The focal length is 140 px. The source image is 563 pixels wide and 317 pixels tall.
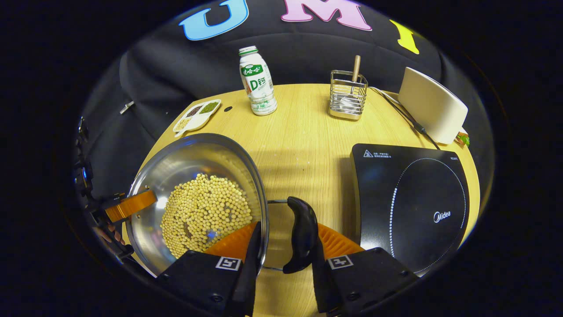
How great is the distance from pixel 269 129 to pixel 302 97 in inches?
7.62

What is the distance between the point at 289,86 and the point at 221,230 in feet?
1.75

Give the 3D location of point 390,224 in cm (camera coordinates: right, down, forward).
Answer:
(12.4, 8.1, 11.2)

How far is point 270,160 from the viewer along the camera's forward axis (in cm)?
26.4

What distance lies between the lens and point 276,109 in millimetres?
371

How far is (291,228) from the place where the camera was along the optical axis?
18.0 cm

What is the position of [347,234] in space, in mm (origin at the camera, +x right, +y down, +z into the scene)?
(91, 115, 159)

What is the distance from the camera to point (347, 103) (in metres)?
0.27

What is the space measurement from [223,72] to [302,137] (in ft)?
1.79

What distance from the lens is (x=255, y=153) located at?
28.1cm

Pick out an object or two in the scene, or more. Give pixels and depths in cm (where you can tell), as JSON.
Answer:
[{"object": "white drink bottle", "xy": [257, 81], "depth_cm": 26.7}, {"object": "white box-shaped appliance", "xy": [433, 105]}, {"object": "induction cooktop", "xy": [411, 207]}, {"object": "wooden counter", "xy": [299, 145], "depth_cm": 27.7}, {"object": "wire utensil holder", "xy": [348, 94]}, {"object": "steel pot", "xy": [198, 198], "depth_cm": 20.6}]

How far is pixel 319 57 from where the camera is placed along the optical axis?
1.436ft

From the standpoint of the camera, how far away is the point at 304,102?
0.38m

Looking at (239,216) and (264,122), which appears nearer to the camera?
(239,216)

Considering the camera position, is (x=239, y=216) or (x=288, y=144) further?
(x=288, y=144)

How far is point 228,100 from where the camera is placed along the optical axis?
18.41 inches

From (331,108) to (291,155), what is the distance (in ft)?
0.54
